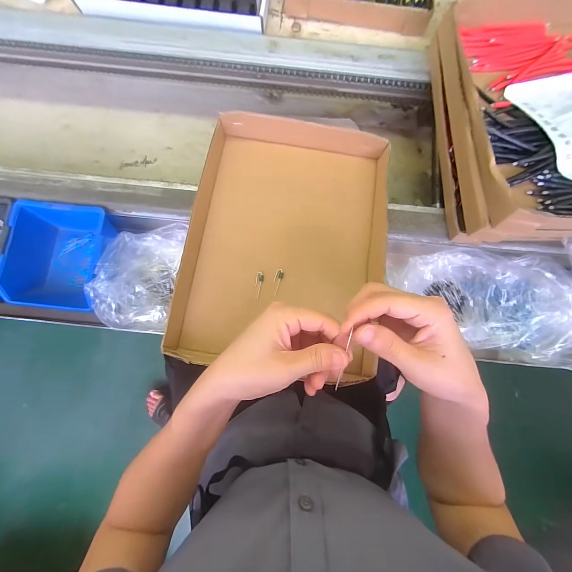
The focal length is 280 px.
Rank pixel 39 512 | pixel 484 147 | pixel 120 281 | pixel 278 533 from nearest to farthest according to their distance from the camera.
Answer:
1. pixel 278 533
2. pixel 484 147
3. pixel 120 281
4. pixel 39 512

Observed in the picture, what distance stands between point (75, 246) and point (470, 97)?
558mm

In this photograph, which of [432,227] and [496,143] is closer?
[496,143]

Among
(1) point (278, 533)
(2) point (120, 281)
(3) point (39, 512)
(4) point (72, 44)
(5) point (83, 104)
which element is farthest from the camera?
(3) point (39, 512)

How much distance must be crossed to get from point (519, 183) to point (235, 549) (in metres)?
0.428

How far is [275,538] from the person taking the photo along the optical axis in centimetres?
20.1

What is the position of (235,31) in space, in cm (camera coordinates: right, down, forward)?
(-7.4, -37.0, 40.9)

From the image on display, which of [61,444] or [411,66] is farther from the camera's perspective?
[61,444]

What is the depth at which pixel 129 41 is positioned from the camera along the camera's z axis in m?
0.408

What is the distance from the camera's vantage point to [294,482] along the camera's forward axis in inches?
9.40

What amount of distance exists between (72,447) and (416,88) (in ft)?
4.799

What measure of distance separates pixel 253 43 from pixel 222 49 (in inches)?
1.85

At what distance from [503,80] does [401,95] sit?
0.457 ft

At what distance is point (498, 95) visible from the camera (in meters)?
0.341

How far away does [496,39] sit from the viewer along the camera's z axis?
1.192 ft

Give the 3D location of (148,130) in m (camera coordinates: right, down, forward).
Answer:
(-0.252, -0.286, 0.515)

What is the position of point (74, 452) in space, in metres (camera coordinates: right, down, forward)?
(-0.781, 0.614, 1.035)

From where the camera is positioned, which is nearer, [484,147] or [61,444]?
[484,147]

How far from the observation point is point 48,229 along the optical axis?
0.409 metres

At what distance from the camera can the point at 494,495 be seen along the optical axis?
28.6cm

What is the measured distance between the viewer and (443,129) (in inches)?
14.75

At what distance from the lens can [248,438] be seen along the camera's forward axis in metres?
0.406

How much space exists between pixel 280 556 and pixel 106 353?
111.1cm
